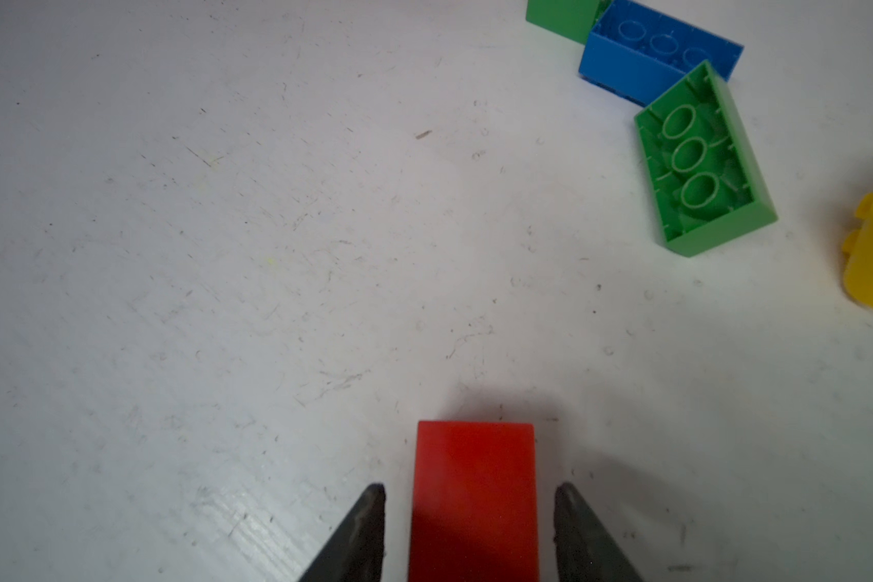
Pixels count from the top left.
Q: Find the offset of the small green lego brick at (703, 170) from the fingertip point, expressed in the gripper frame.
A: 8.9 cm to the right, 7.1 cm up and 8.0 cm forward
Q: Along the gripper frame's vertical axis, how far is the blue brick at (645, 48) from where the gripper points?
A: 11.6 cm up
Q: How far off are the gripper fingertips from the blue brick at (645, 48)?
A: 19.4 cm
